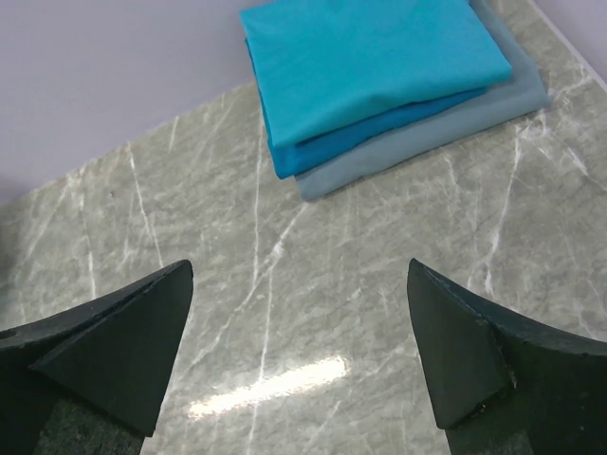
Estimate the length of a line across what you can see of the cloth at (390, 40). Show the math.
True size ≈ 22.4 cm
Edges: (257, 80), (475, 15)
Size in pixels = √((475 - 257)² + (80 - 15)²) = 227 px
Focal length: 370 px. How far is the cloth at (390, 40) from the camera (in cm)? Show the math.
Distance = focal length · true size / size in pixels = 370 · 22.4 / 227 = 36.5 cm
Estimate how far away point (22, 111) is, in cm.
49.7
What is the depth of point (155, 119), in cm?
56.0
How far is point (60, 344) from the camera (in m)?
0.073
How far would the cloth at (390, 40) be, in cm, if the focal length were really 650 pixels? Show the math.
Distance = focal length · true size / size in pixels = 650 · 22.4 / 227 = 64.1 cm
